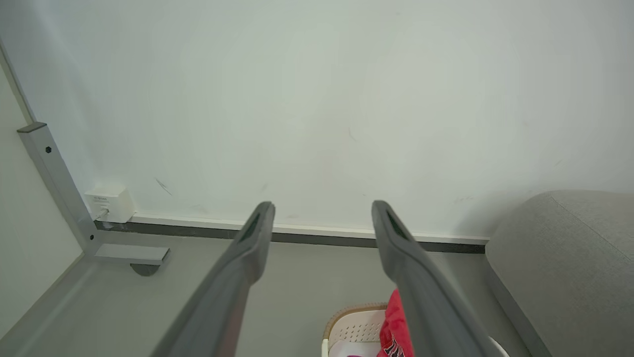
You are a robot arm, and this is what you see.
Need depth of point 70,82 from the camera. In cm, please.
50.0
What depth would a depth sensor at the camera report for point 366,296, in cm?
63.3
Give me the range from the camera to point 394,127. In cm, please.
57.4
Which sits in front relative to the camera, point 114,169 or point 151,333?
point 151,333
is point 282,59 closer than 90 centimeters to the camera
yep
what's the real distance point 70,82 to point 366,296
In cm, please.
86.0
